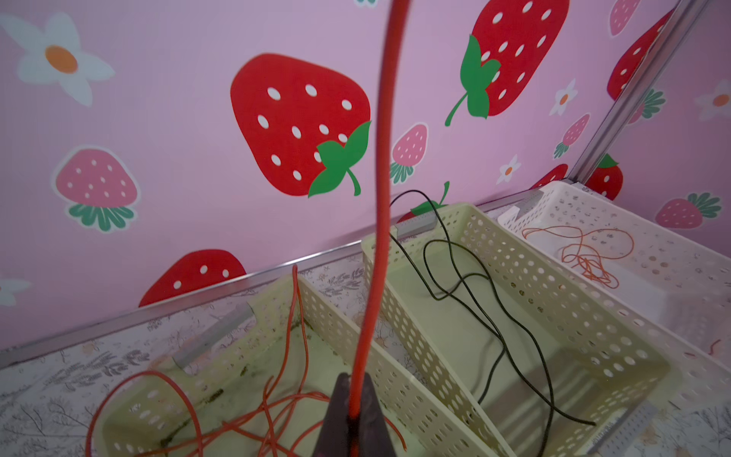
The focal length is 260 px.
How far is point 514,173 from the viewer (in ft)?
1.907

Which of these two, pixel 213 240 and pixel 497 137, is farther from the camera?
pixel 497 137

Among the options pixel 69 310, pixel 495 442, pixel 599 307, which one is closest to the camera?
pixel 495 442

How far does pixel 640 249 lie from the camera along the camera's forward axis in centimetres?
41.8

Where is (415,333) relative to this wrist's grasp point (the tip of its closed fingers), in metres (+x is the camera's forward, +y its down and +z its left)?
(0.194, 0.049, -0.070)

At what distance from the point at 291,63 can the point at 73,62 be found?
0.611ft

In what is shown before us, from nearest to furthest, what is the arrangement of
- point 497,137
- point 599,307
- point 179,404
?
point 179,404
point 599,307
point 497,137

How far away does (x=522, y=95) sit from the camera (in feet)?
1.469

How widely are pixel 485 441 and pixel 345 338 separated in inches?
6.10

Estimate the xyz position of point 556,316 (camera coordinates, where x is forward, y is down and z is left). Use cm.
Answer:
(34.2, 9.7, -27.1)

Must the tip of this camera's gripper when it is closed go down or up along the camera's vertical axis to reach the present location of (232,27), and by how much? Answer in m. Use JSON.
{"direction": "up", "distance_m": 0.242}

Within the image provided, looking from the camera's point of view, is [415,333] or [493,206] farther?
[493,206]

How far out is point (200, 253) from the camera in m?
0.380

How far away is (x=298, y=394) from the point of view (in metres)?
0.293

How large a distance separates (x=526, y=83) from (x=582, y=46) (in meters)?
0.110

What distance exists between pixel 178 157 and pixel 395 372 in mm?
322

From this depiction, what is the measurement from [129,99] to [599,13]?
662 millimetres

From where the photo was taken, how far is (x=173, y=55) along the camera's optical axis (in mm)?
241

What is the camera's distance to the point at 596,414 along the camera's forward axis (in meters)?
0.270

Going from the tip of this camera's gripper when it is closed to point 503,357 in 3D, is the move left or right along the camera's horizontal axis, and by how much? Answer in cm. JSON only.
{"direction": "right", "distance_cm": 19.6}

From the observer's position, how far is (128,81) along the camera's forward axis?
0.239m

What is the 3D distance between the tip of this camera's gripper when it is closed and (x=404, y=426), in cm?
23.6

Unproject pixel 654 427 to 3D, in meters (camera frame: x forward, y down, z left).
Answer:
(0.289, 0.198, -0.341)

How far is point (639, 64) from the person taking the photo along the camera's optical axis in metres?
0.523

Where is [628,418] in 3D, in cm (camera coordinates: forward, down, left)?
(21.8, 14.2, -23.5)

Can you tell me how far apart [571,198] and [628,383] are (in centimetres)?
30.6

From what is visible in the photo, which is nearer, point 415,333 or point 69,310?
point 415,333
